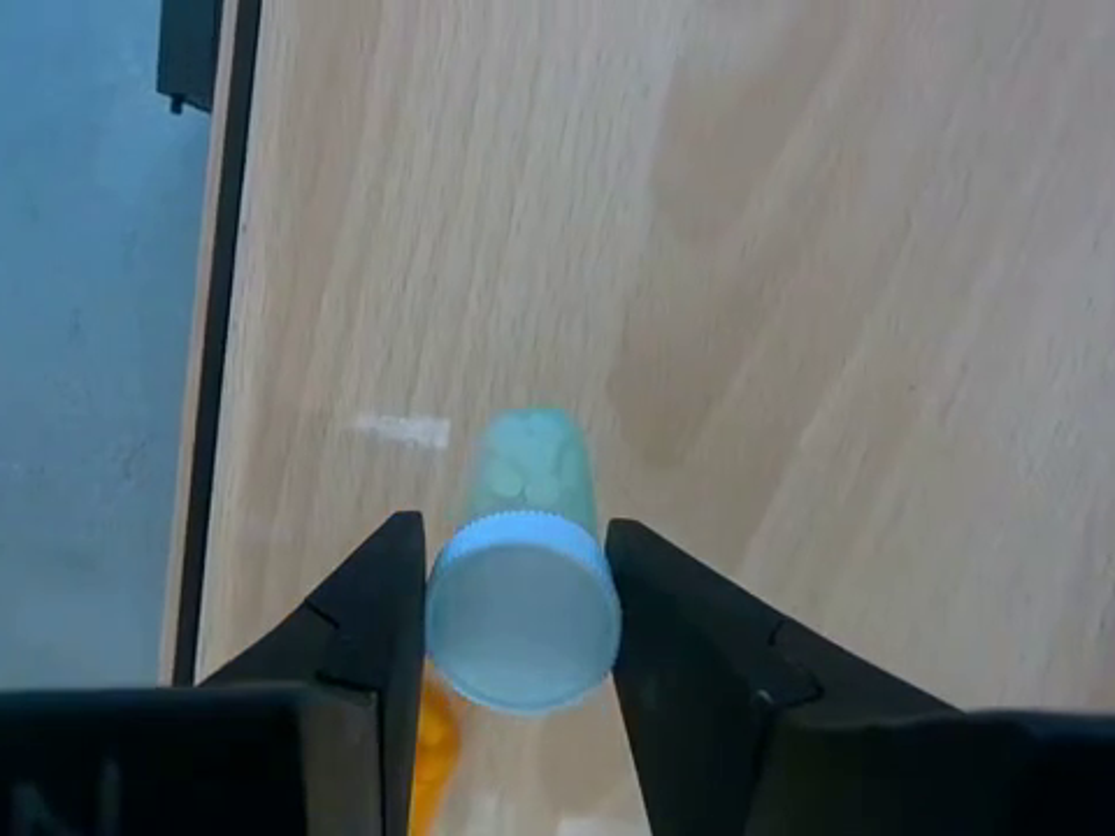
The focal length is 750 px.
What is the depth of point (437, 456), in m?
0.178
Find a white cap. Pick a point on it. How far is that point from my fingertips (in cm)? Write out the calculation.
Where the fingertips would meet: pixel (529, 558), depth ~ 11.0 cm
White cap: pixel (523, 595), depth ~ 9.1 cm
Ahead = object depth - fingertip depth = 9.1 - 11.0 = -1.9 cm
Right of the fingertips ~ -0.2 cm
Down from the fingertips ~ 0.1 cm
Straight-line distance = sqrt(ahead**2 + right**2 + down**2) = sqrt((-1.9)**2 + (-0.2)**2 + 0.1**2) = 1.9 cm
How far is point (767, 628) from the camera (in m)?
0.070
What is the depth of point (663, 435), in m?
0.163
